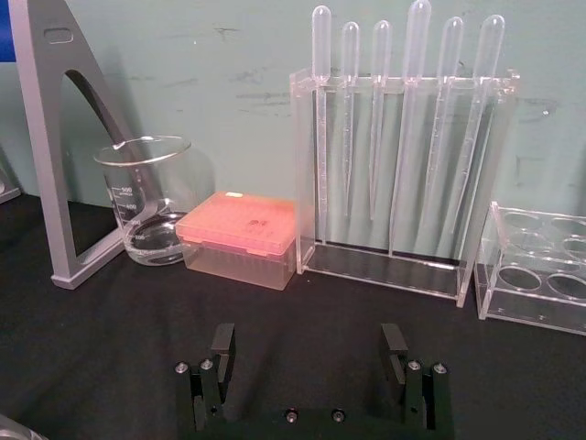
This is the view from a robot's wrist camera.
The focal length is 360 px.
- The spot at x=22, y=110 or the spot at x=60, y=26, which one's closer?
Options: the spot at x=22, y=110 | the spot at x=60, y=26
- the spot at x=60, y=26
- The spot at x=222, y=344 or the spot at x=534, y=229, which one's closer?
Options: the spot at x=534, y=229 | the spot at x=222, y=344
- the spot at x=222, y=344
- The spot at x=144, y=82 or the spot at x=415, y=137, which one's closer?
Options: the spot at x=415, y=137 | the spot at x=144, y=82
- the spot at x=415, y=137
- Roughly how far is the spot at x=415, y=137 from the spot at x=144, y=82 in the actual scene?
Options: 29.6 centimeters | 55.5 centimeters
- 29.6 centimeters
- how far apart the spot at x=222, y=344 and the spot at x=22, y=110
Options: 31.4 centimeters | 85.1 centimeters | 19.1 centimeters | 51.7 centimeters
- 51.7 centimeters
